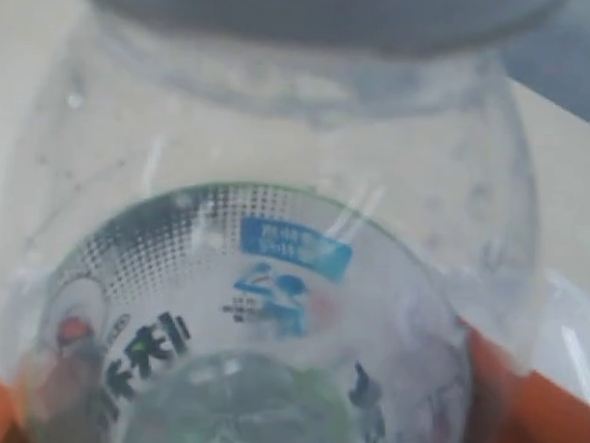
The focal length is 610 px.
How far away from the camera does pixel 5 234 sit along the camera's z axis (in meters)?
0.255

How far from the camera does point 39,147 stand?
0.959 feet

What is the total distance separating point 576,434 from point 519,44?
0.374m

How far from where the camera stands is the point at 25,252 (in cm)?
25.6

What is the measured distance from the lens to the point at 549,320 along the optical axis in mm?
262

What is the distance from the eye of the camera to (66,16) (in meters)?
0.331

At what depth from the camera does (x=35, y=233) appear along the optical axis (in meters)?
0.264

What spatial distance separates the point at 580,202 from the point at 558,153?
30mm

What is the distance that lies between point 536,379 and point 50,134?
27.0 centimetres

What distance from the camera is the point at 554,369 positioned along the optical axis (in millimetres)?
251

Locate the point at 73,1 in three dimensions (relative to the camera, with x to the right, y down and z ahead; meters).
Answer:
(-0.126, -0.124, 0.340)

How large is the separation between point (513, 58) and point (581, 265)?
7.45 inches

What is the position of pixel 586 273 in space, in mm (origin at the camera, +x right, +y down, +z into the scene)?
(126, 22, 280)

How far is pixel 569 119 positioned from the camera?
1.097 ft

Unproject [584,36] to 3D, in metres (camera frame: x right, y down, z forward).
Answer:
(0.169, -0.109, 0.374)

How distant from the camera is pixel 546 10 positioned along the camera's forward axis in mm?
387

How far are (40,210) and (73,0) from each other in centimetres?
13.8
